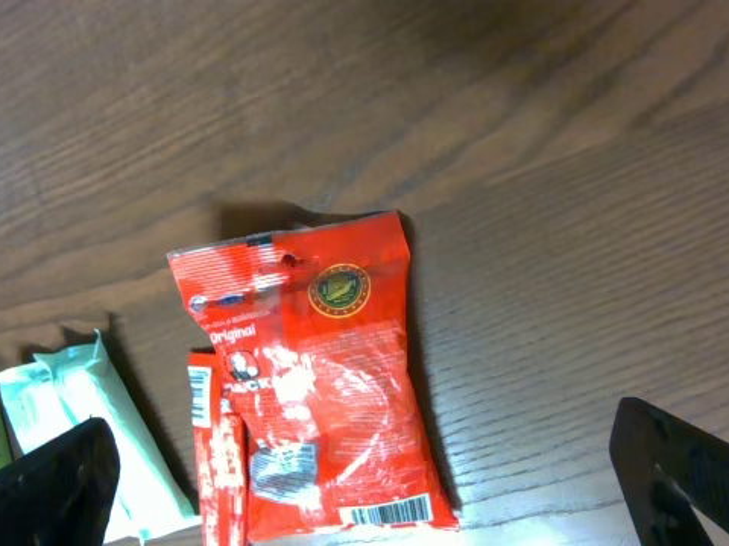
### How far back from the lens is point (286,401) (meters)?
It's 0.233 metres away.

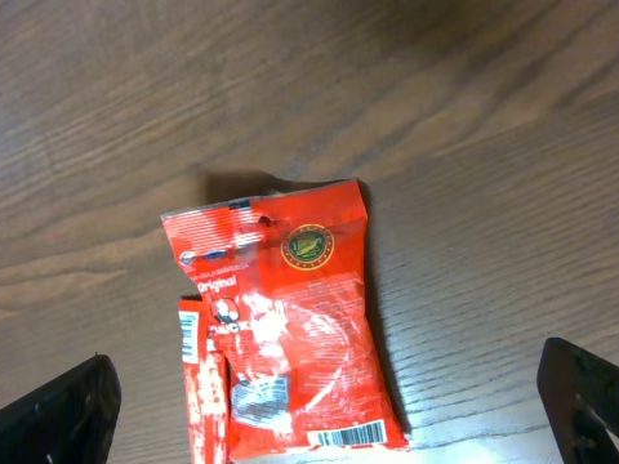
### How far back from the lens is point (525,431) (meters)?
It's 0.235 metres away.

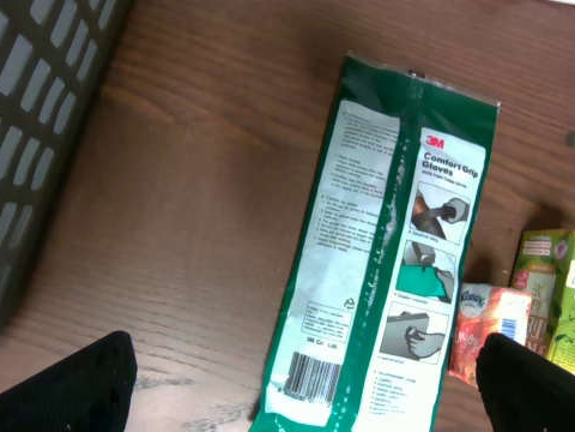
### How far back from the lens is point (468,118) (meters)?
It's 0.323 metres away.

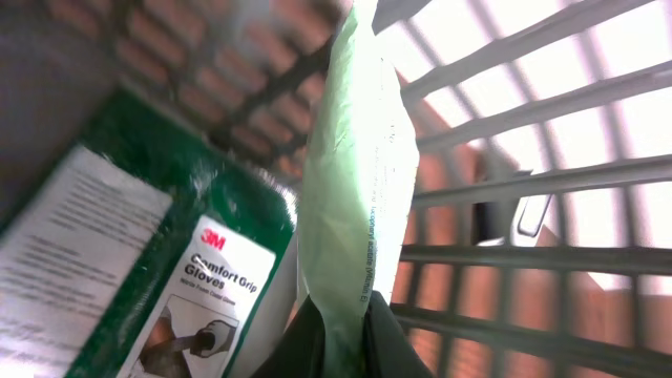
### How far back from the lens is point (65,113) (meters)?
It's 0.165 metres away.

